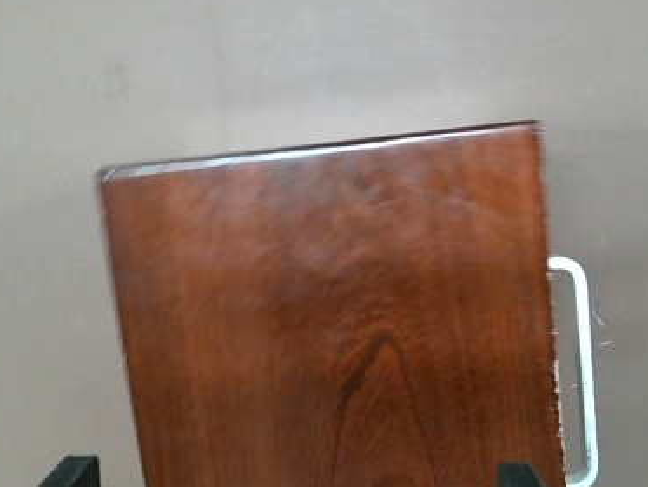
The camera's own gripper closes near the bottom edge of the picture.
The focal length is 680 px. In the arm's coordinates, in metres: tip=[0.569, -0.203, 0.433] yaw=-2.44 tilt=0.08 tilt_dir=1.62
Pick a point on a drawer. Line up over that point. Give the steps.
Drawer: at (339, 386)
Going straight down, the gripper lands at: (343, 269)
Offset right in the image: about -0.004 m
Offset up in the image: about -0.071 m
Image right, in the arm's axes = (cos(yaw), sin(yaw)) = (cos(-2.44), sin(-2.44)) = (-0.764, -0.645)
Image up, in the arm's axes = (-sin(yaw), cos(yaw)) = (0.645, -0.764)
Move = offset right * image right + offset up * image up = -0.004 * (-0.764, -0.645) + (-0.071) * (0.645, -0.764) = (-0.043, 0.057) m
New position = tip + move = (0.569, -0.203) + (-0.043, 0.057) = (0.526, -0.146) m
Length of the move = sqrt((-0.043)^2 + 0.057^2) = 0.071 m
Lined up already (within 0.02 m)? 0.071 >= 0.02, so no
